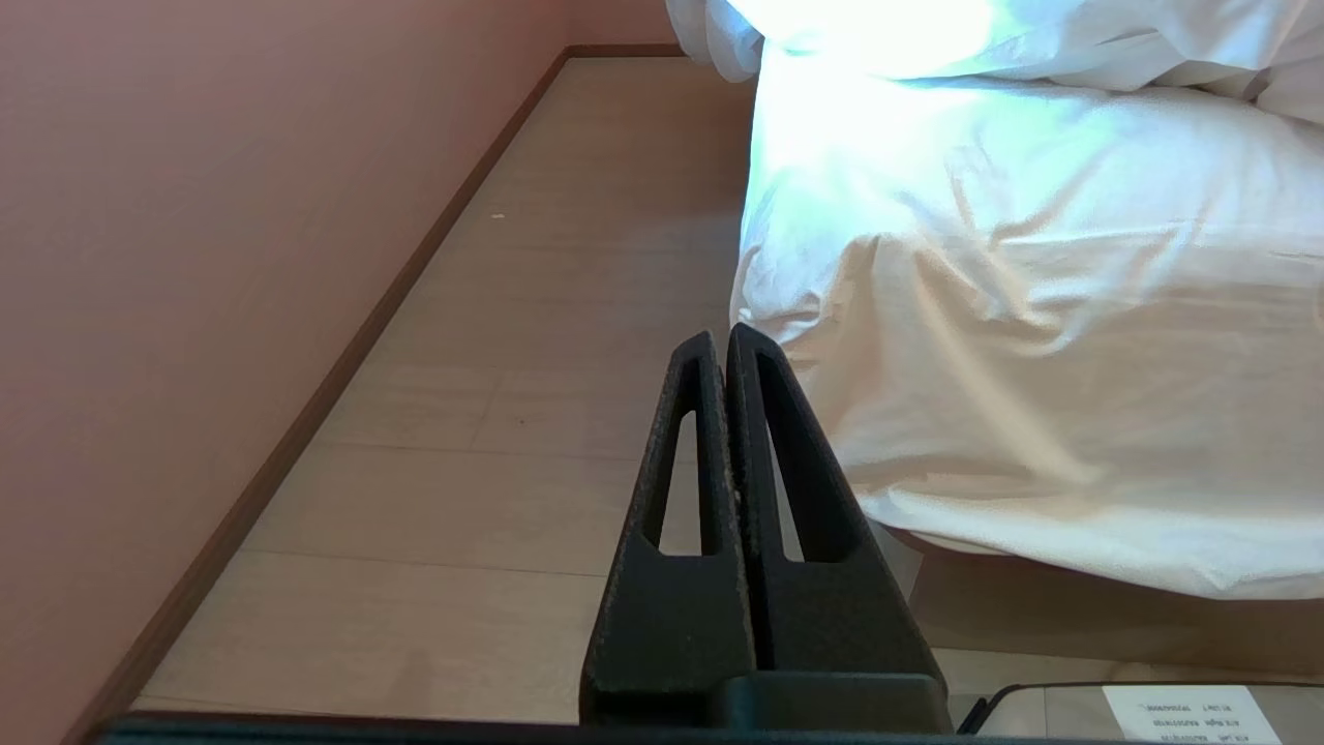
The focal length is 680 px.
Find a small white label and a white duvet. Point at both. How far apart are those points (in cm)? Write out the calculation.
Small white label: at (1202, 715), depth: about 48.3 cm
White duvet: at (1031, 270), depth: about 42.1 cm
Difference in the image plane: about 34.1 cm
Depth difference = 48.3 - 42.1 = 6.2 cm
Straight-line distance = sqrt(difference in the image plane^2 + depth difference^2) = sqrt(34.1^2 + 6.2^2) = 34.7 cm
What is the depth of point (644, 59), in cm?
239.0
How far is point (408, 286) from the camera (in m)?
1.337
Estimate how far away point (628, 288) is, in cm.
132.3
